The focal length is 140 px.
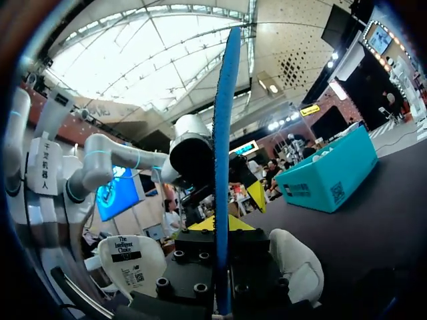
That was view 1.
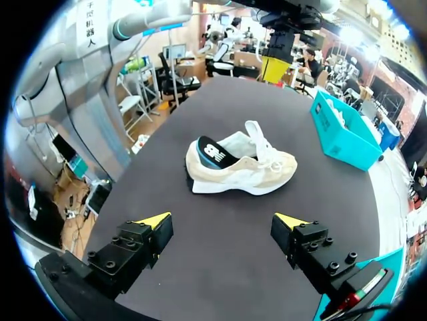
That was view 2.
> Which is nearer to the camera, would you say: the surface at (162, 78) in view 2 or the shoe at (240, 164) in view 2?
The shoe at (240, 164) in view 2
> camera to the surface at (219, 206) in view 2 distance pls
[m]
0.32 metres
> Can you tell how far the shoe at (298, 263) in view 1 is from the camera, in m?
0.07 metres
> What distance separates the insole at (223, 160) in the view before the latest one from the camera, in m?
0.07 metres
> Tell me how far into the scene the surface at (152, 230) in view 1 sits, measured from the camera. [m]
2.29 metres
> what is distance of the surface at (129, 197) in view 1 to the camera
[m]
1.14 metres
